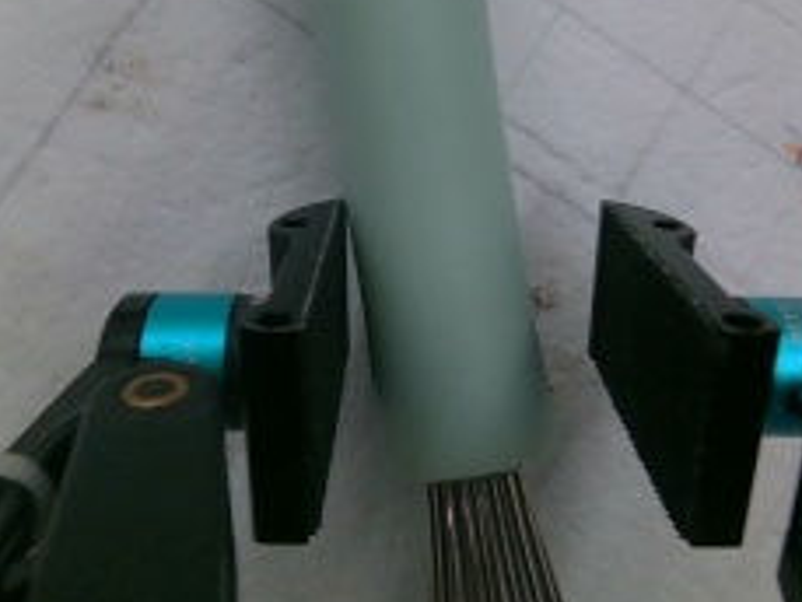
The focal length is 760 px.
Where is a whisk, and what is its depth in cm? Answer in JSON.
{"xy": [495, 589], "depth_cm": 8.9}
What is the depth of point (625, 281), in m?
0.09
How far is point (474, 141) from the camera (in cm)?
9.1
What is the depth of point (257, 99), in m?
0.12
